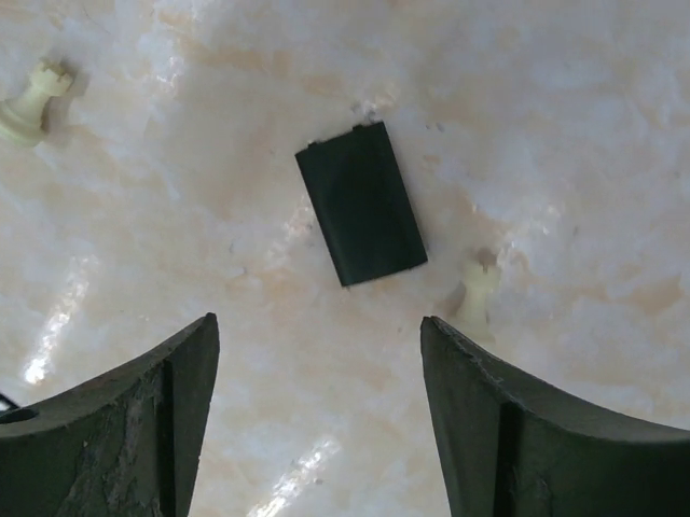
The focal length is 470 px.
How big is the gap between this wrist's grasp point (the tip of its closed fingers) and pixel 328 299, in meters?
0.071

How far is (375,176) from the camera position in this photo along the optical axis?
0.627 feet

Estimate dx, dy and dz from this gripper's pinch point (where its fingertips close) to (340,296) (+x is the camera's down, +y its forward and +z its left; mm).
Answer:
(-4, 69, -6)

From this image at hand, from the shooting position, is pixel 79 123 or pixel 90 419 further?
pixel 79 123

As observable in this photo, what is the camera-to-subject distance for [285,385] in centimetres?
23.9

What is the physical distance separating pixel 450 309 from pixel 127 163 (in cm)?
16.3

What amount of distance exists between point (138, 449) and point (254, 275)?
0.459 ft

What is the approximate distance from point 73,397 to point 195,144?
0.147m

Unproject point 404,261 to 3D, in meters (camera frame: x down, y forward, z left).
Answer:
(0.001, 0.197, -0.025)

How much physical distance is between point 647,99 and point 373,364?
15.5 centimetres

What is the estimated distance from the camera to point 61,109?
0.212 meters

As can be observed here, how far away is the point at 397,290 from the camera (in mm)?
212

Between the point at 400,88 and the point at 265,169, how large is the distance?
0.066 meters

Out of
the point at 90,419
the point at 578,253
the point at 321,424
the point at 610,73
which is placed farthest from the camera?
the point at 321,424

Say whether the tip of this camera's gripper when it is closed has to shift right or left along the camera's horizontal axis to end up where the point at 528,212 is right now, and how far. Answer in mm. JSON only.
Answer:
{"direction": "right", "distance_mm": 83}

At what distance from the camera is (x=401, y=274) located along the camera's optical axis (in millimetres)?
209

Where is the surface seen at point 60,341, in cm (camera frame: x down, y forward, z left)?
(4.7, 25.7, 16.1)

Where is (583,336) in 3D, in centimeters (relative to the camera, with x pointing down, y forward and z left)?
(3.4, 20.4, -10.3)

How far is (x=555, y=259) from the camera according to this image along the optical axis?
19.5cm

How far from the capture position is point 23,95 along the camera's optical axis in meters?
0.199

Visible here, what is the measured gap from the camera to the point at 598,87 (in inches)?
6.80

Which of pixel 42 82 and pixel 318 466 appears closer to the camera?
pixel 42 82

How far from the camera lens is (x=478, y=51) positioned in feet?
0.576

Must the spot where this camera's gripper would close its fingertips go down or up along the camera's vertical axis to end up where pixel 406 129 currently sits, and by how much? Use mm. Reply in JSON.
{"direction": "up", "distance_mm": 73}

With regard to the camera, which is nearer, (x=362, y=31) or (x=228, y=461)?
(x=362, y=31)

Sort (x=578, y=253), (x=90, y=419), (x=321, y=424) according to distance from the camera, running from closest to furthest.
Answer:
1. (x=90, y=419)
2. (x=578, y=253)
3. (x=321, y=424)

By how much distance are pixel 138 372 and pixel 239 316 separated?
0.136 m
